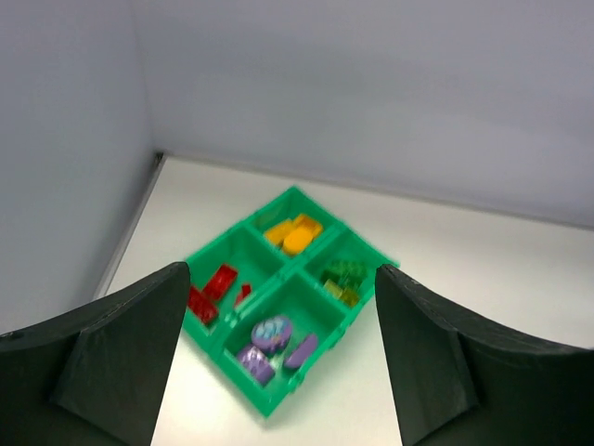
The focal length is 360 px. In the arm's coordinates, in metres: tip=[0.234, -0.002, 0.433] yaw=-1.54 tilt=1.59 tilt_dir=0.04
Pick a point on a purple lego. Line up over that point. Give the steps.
Purple lego: pixel (251, 357)
Going straight down, the gripper lands: below the image
Error right in the image ≈ 0.006 m
Error up in the image ≈ 0.114 m
Image right, in the arm's axes = (cos(yaw), sin(yaw)) = (cos(-1.54), sin(-1.54)) = (0.031, -1.000)
Image up, in the arm's axes = (-sin(yaw), cos(yaw)) = (1.000, 0.031)
Move = error right × image right + error up × image up = 0.006 × (0.031, -1.000) + 0.114 × (1.000, 0.031) = (0.114, -0.002) m
Goal = tip + move = (0.234, -0.002) + (0.114, -0.002) = (0.348, -0.004) m
Distance to move = √(0.114² + (-0.002)²) = 0.114 m
Lined up already (within 0.02 m)? 0.114 ≥ 0.02, so no
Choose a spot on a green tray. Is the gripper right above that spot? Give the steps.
Green tray: pixel (288, 288)
Going straight down, the gripper lands: below the image
Error right in the image ≈ 0.054 m
Error up in the image ≈ 0.215 m
Image right, in the arm's axes = (cos(yaw), sin(yaw)) = (cos(-1.54), sin(-1.54)) = (0.031, -1.000)
Image up, in the arm's axes = (-sin(yaw), cos(yaw)) = (1.000, 0.031)
Move = error right × image right + error up × image up = 0.054 × (0.031, -1.000) + 0.215 × (1.000, 0.031) = (0.217, -0.047) m
Goal = tip + move = (0.234, -0.002) + (0.217, -0.047) = (0.451, -0.049) m
Distance to move = √(0.217² + (-0.047)²) = 0.222 m
Lined up (within 0.02 m)? 0.222 ≥ 0.02, so no
